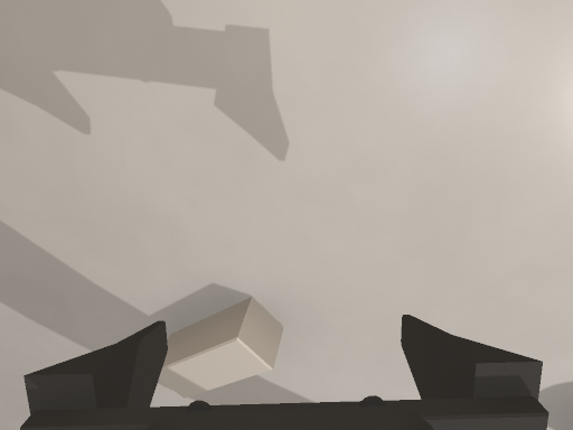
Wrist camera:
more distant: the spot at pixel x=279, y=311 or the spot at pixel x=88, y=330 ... The spot at pixel x=88, y=330
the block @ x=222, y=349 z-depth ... 0.24 m
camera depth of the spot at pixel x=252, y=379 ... 0.31 m
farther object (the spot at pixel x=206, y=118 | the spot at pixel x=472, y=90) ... The spot at pixel x=206, y=118
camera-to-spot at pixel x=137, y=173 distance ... 0.22 m
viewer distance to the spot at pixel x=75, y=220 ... 0.25 m
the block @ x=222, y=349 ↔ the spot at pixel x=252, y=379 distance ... 0.09 m
